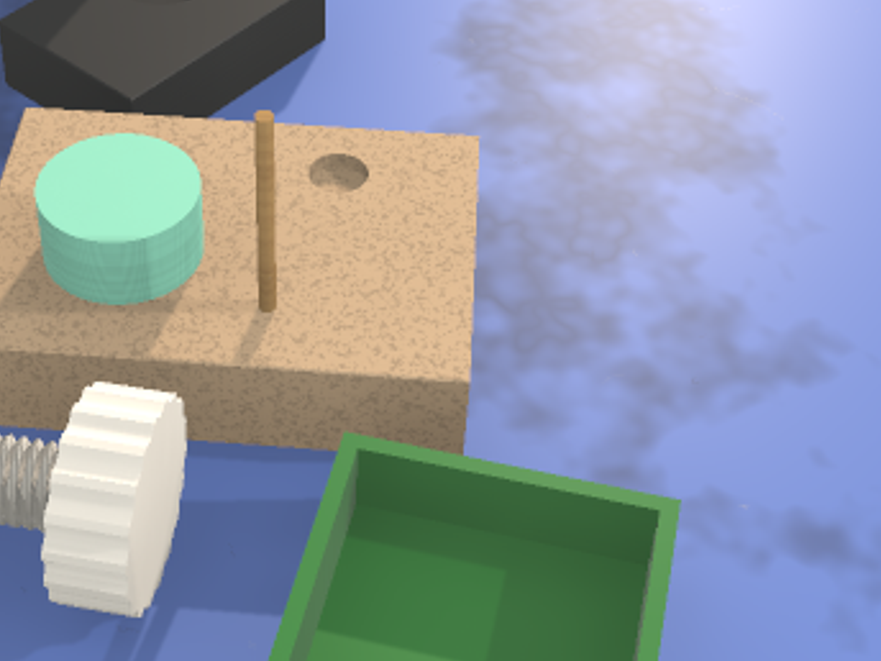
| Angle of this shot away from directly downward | 44° |
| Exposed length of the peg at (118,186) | 2.0 cm |
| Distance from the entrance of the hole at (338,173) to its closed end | 0.4 cm |
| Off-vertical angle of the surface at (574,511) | 0° |
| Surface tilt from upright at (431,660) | 90° |
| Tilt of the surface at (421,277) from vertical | 90° |
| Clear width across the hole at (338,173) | 1.6 cm |
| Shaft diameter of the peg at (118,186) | 3.9 cm |
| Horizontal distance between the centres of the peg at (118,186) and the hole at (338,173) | 6.0 cm |
